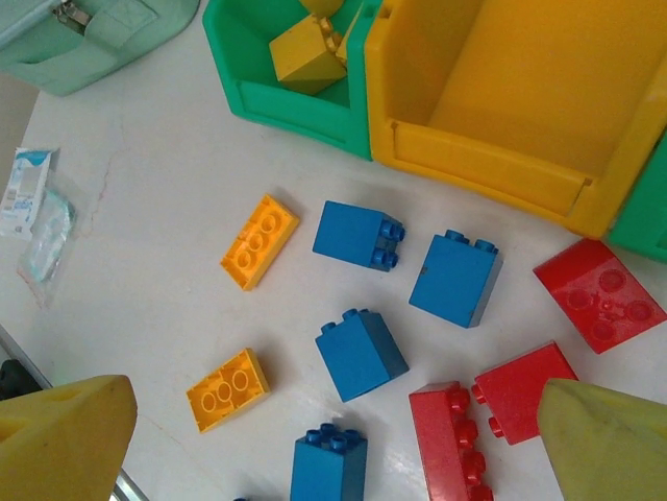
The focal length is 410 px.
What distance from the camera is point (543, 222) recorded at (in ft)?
0.70

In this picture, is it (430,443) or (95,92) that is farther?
(95,92)

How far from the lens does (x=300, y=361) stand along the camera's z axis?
0.27 m

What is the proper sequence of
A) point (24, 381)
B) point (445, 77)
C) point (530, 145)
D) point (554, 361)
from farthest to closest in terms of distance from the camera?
point (24, 381)
point (445, 77)
point (530, 145)
point (554, 361)

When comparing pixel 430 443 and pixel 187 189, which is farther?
pixel 187 189

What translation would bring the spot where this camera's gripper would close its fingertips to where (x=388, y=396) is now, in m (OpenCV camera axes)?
(0.032, 0.052, 0.147)

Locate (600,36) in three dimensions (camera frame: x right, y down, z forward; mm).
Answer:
(138, -110, 208)

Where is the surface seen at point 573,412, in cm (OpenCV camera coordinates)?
(4.9, 3.3, 8.2)

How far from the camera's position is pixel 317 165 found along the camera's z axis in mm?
287

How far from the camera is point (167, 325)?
33.9 cm

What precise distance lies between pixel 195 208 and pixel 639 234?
29.8cm

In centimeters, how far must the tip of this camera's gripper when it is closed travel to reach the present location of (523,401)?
12.4

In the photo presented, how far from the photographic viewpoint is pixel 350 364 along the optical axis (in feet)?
0.73

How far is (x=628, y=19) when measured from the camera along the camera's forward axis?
0.20 m

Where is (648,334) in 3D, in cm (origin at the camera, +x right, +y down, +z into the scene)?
(14.5, 3.8, 18.6)

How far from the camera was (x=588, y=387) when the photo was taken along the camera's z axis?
84 mm

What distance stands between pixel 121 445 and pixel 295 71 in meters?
0.24

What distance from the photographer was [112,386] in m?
0.09

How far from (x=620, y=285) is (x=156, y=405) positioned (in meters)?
0.33

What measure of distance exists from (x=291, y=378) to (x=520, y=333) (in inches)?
5.77

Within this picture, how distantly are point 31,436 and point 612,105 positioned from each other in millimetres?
253

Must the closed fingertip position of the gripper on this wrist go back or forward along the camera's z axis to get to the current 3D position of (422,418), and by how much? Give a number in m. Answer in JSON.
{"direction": "forward", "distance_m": 0.105}

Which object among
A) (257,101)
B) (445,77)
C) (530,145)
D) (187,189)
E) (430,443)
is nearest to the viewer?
(430,443)

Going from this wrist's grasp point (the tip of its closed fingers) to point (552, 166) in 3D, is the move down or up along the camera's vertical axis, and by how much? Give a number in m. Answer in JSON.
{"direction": "up", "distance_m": 0.069}

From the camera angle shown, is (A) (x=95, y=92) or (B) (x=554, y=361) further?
(A) (x=95, y=92)

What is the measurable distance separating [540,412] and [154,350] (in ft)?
1.05

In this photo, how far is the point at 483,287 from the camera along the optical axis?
0.637 feet
